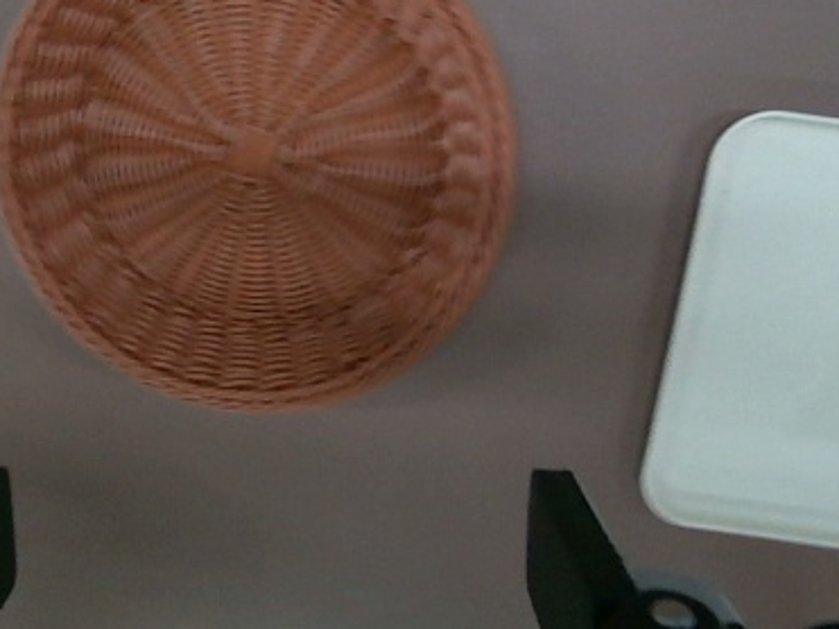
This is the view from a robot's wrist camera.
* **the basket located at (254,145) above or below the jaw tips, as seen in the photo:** above
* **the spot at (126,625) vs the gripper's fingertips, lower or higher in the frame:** lower
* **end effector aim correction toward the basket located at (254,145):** left 0.039m and up 0.025m
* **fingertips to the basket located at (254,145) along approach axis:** 0.371m
